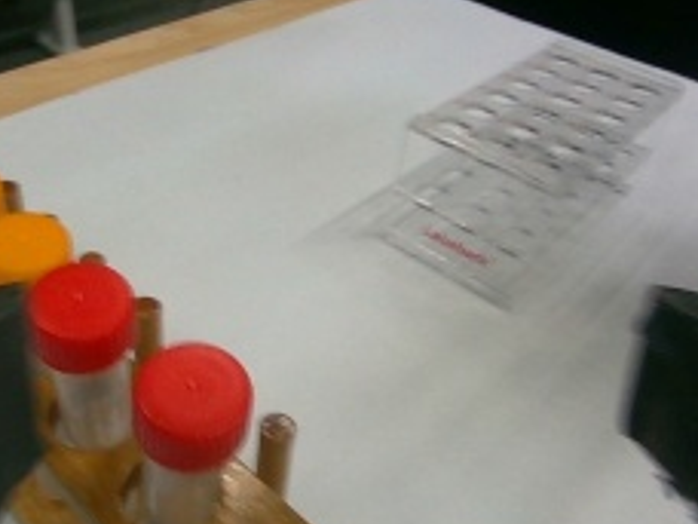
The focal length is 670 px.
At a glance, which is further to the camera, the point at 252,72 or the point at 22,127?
the point at 252,72

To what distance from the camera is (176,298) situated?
0.313 m

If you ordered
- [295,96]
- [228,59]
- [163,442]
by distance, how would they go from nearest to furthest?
1. [163,442]
2. [295,96]
3. [228,59]

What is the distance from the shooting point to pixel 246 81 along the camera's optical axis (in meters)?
0.494

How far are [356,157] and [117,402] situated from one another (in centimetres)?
31.2

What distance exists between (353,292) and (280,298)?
3.7 centimetres

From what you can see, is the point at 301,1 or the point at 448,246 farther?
the point at 301,1

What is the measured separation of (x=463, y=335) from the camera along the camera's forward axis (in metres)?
0.323

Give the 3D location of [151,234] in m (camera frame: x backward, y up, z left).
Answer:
(-0.345, 0.015, 0.105)

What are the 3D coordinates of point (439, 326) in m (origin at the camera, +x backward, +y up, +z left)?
(-0.325, -0.031, -0.042)

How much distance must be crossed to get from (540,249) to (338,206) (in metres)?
0.115

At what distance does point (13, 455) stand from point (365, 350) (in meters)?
0.233

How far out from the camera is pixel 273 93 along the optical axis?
19.11 inches

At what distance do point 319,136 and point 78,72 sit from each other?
218 millimetres

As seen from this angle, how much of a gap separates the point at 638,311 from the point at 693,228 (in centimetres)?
9.8

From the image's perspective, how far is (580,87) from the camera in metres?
0.387

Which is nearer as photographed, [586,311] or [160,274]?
[160,274]

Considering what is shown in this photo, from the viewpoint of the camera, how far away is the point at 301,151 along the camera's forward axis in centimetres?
43.0

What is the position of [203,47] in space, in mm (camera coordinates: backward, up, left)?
(-577, 186, 128)

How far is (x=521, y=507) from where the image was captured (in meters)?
0.255

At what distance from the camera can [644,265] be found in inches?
15.18

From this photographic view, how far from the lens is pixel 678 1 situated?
37.38 inches

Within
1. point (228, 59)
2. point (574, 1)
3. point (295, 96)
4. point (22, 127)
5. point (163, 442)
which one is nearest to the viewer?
point (163, 442)
